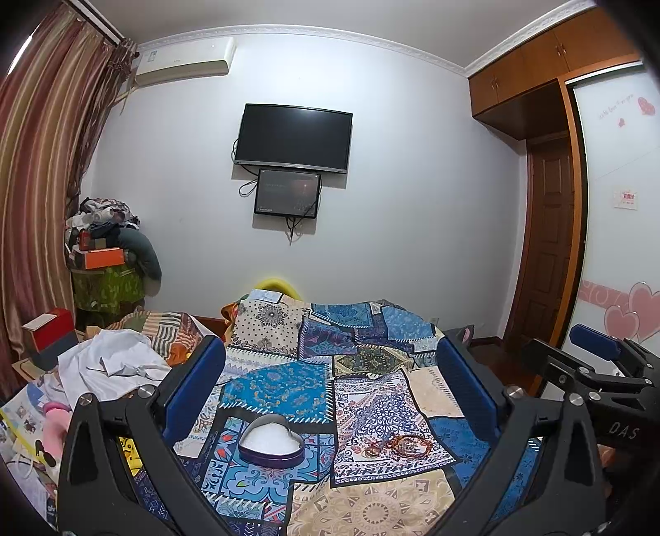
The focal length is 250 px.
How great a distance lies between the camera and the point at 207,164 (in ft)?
4.863

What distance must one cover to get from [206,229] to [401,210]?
53.51 inches

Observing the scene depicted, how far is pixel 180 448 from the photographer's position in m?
0.294

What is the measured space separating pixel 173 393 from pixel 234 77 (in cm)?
205.3

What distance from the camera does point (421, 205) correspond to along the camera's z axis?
5.678 feet

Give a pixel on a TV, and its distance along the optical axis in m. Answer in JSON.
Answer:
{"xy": [293, 138], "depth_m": 1.474}

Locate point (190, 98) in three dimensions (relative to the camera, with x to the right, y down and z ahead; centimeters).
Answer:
(-104.1, -124.5, 136.4)

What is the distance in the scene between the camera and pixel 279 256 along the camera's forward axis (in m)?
1.660

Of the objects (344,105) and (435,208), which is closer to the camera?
(344,105)

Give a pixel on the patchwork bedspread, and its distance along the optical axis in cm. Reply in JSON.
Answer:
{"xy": [289, 388], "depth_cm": 48.8}

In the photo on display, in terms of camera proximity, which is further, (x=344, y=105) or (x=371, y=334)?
(x=344, y=105)

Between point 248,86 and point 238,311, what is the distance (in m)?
1.585

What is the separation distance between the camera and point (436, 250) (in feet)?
5.922

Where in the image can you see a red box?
[50,334]

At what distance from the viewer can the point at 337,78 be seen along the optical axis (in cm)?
148.9

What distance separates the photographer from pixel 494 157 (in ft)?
5.765

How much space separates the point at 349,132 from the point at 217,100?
39.08 inches

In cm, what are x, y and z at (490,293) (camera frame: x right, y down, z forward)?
(143.9, 25.3, 195.7)

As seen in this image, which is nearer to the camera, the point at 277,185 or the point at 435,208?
the point at 277,185

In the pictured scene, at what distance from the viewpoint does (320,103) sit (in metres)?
1.513
